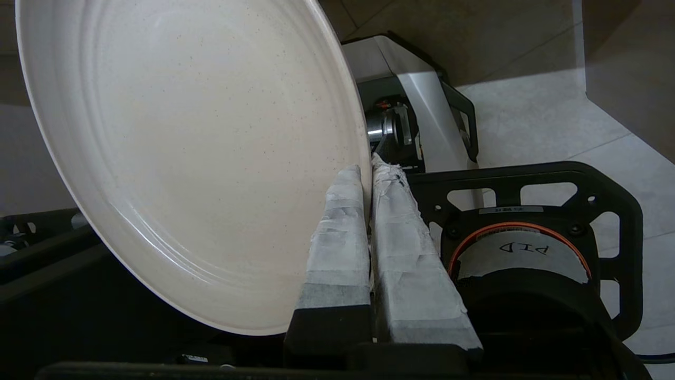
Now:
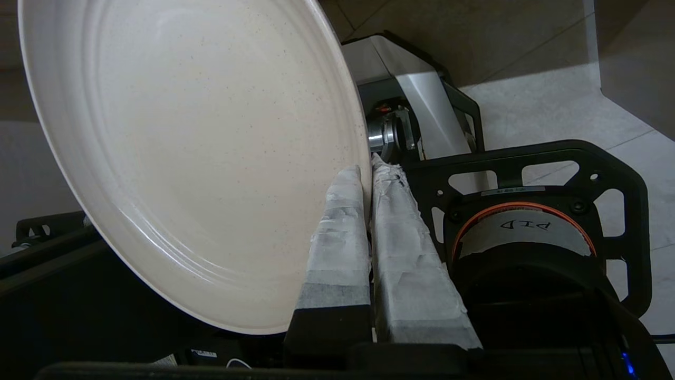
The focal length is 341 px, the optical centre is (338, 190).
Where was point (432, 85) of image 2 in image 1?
[431, 84]
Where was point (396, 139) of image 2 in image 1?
[395, 134]
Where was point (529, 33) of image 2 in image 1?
[522, 38]
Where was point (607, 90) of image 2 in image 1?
[592, 95]
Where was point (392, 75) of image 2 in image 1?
[394, 74]
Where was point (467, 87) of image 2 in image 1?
[463, 87]
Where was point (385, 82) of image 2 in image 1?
[386, 80]
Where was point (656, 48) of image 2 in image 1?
[633, 59]
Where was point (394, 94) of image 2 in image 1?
[394, 91]
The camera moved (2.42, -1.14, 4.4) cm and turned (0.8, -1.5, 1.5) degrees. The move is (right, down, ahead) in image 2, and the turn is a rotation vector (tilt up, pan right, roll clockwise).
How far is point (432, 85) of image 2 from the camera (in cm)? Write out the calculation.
Match in image 1: (431, 84)
Lens distortion: small
With the camera's turn undone = (431, 84) rotated by (-0.8, 1.5, -1.5) degrees = (437, 86)
Disparity in x = 437 - 432 = 5 px, too small to triangulate
Depth ≈ 70.2 cm
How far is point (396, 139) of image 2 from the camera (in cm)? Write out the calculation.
Match in image 1: (395, 134)
Lens distortion: small
With the camera's turn undone = (395, 134) rotated by (-0.8, 1.5, -1.5) degrees = (403, 137)
Disparity in x = 403 - 396 = 7 px, too small to triangulate
Depth ≈ 78.7 cm
